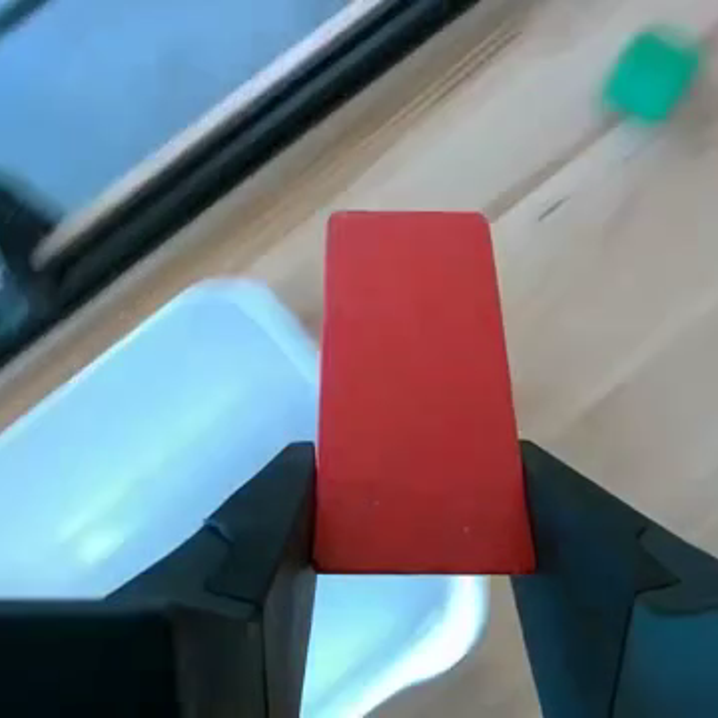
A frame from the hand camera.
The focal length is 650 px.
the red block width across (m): 0.028
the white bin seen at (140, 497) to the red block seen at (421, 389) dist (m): 0.215
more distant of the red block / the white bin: white bin
